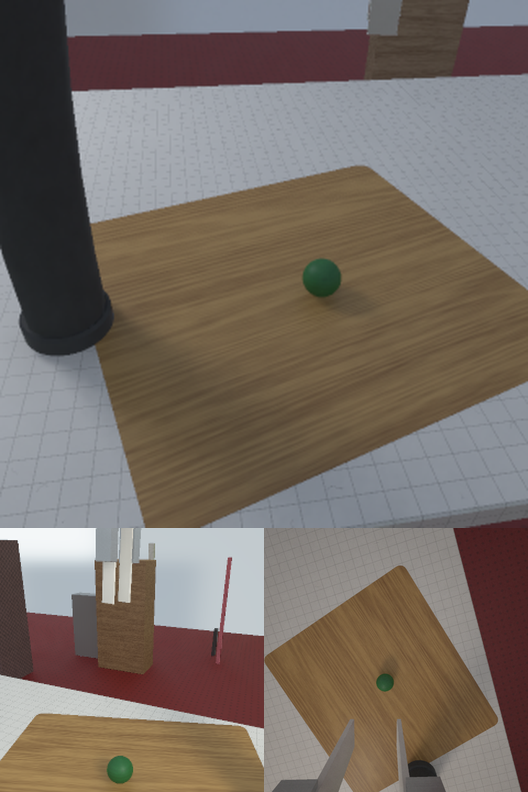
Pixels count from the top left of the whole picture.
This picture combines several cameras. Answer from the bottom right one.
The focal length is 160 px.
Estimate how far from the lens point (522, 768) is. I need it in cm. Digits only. 130.9
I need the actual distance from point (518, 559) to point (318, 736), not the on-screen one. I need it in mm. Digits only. 1670
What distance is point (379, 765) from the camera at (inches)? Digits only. 16.5
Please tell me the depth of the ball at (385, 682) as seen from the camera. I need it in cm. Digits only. 35.8
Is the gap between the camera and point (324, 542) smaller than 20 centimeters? no
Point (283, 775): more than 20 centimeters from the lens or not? yes
